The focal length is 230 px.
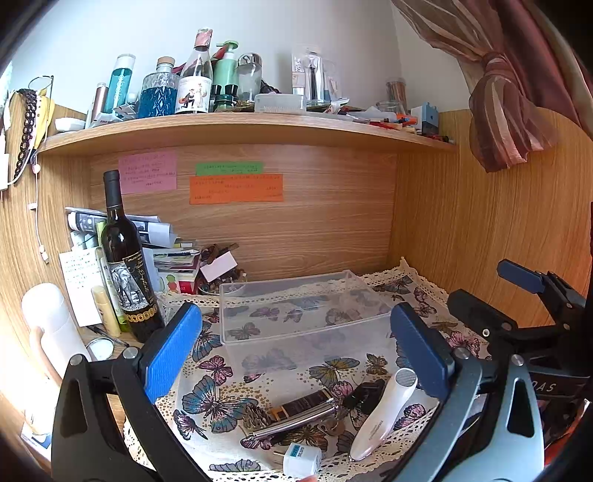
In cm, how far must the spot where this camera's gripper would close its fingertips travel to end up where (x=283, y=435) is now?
19.1

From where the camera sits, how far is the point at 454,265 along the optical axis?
0.399 m

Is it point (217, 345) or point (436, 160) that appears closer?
point (217, 345)

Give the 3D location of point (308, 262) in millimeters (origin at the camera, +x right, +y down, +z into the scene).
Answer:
(29, 57, 568)

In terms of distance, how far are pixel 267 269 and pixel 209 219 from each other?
0.180 metres

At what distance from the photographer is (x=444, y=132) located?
0.379 meters

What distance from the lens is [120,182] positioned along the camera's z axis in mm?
378

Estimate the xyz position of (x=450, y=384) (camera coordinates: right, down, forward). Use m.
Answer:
(0.050, 0.047, 0.050)

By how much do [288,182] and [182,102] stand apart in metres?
0.299

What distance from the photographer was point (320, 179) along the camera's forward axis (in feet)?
1.693

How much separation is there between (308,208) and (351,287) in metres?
0.206

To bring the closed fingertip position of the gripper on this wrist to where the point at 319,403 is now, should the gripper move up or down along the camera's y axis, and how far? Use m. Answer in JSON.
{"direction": "down", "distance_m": 0.163}

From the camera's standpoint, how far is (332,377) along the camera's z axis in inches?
10.66

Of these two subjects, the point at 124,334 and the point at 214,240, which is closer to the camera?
the point at 124,334

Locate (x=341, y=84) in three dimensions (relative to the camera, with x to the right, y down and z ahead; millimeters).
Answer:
(114, -392, 472)

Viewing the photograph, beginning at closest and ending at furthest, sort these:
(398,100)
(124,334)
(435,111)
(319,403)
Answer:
1. (319,403)
2. (124,334)
3. (435,111)
4. (398,100)

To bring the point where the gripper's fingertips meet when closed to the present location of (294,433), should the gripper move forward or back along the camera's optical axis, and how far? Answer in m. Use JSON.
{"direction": "forward", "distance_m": 0.056}

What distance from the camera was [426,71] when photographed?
409 mm

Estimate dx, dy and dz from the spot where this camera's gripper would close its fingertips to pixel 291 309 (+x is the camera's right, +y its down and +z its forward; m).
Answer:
(-0.010, 0.103, 0.310)

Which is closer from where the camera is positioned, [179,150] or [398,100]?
[179,150]

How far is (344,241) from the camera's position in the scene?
584mm

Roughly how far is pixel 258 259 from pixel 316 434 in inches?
15.70

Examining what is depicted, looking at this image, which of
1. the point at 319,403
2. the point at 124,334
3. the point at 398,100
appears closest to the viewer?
the point at 319,403

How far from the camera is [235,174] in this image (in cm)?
45.7

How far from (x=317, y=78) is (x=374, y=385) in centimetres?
56.3

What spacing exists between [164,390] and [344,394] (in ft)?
0.849

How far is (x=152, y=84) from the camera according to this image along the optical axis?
8.48 inches
